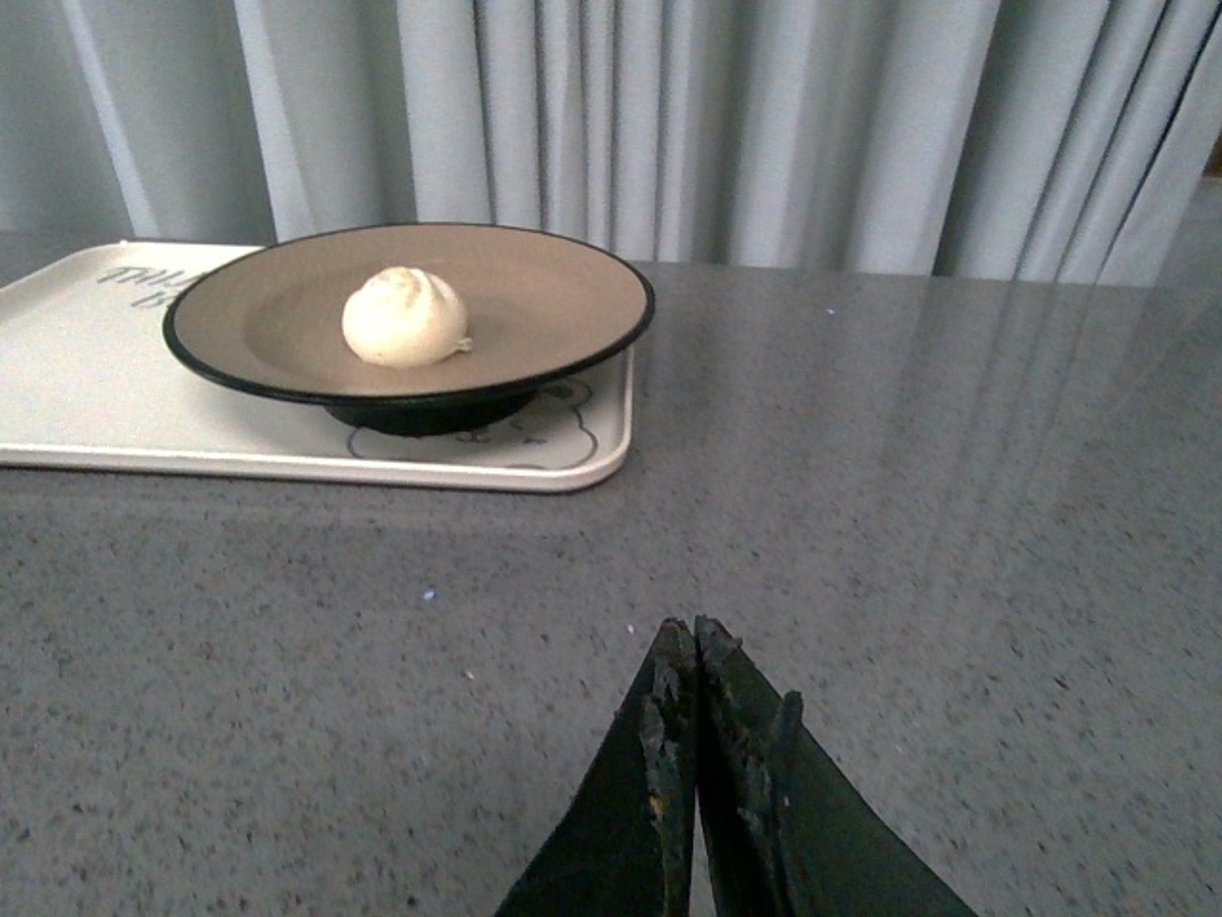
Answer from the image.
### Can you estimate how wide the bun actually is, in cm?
5.7 centimetres or so.

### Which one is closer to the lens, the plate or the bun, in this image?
the bun

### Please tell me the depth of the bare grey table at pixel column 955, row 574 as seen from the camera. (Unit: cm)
Roughly 28.4 centimetres from the viewpoint.

